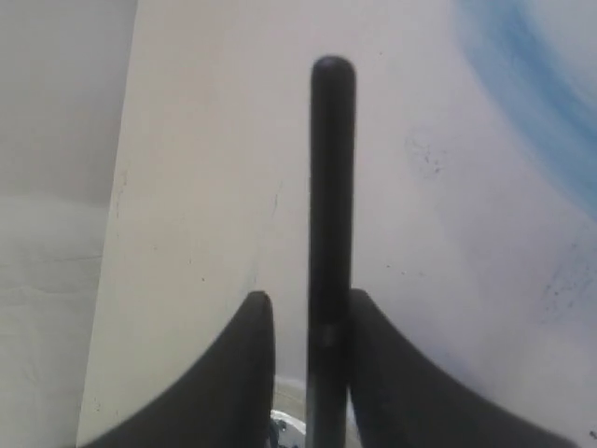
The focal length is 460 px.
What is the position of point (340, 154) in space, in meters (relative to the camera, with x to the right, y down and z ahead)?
(0.009, -0.011, 0.097)

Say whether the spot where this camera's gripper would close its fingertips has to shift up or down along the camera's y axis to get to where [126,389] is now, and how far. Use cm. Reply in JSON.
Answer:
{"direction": "down", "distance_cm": 16.6}

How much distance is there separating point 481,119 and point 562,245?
39 millimetres

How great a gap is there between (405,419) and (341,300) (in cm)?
4.2

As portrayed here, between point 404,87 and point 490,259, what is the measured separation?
60mm

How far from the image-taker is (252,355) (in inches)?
3.56

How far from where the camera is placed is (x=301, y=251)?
203 mm

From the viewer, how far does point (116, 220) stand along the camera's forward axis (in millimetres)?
488

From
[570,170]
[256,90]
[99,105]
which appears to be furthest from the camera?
[99,105]

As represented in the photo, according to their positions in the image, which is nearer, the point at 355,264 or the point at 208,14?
the point at 355,264

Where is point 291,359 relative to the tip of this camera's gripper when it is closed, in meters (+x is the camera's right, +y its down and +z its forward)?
(-0.004, 0.038, 0.094)

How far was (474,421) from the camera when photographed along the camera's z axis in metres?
0.063

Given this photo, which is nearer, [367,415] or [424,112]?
[367,415]

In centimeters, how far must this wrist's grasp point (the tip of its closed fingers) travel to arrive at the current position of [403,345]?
3.8

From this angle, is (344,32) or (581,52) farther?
(344,32)

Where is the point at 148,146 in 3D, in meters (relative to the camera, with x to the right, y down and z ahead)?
(-0.122, -0.048, 0.378)

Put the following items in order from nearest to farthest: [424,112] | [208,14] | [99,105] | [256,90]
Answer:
[424,112] → [256,90] → [208,14] → [99,105]

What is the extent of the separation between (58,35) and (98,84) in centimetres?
6.4

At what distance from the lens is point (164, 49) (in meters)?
0.329

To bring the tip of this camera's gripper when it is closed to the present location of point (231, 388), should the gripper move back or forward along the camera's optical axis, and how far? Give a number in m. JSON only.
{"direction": "back", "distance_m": 0.044}

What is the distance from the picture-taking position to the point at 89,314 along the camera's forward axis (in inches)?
31.53

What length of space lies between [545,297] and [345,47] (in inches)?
4.22

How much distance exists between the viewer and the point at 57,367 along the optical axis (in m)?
0.891

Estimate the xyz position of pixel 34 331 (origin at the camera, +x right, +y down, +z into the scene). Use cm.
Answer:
(-43.9, 21.1, 77.4)

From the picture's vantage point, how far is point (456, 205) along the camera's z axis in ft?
0.440

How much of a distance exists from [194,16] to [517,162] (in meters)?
0.228

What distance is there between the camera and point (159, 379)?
1.309 ft
